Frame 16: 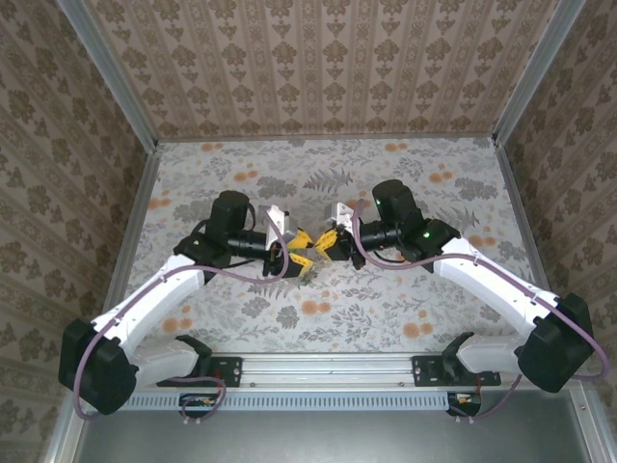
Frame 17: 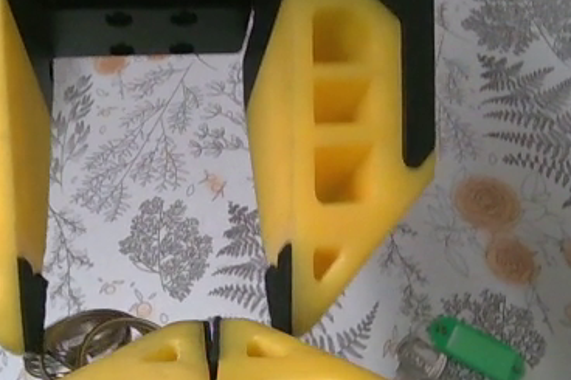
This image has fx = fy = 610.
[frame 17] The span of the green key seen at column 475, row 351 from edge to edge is 0.022 m.
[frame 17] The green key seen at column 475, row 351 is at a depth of 0.319 m.
